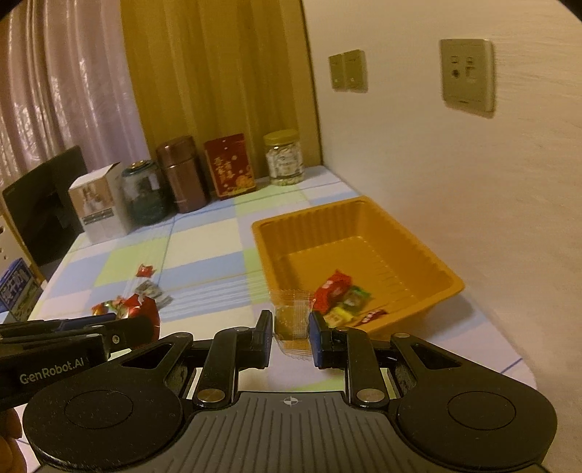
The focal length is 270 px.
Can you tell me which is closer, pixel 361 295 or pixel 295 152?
pixel 361 295

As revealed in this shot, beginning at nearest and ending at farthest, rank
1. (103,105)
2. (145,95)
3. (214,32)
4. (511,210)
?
(511,210) < (214,32) < (145,95) < (103,105)

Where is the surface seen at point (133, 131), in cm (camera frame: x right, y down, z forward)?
(-92.0, -70.4, 128.9)

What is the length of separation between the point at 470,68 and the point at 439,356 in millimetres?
309

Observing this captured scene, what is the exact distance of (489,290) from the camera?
28.3cm

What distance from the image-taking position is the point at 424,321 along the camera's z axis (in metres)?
0.31

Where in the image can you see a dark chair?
[47, 207]

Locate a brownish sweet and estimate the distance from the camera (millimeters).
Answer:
[291, 320], 134 millimeters

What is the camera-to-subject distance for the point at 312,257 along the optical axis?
1.501 ft

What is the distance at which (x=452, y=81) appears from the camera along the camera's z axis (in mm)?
236

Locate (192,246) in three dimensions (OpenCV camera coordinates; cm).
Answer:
(-20.8, -1.2, 55.5)

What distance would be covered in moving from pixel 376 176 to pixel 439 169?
0.20 meters

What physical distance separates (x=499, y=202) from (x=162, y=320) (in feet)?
1.60

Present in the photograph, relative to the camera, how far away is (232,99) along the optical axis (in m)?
0.66

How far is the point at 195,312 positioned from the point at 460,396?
39.3 cm

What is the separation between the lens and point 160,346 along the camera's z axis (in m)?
0.08

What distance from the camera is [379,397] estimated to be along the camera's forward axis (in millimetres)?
56

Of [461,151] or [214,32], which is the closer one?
[461,151]

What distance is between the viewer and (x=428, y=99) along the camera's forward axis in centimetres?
29.8
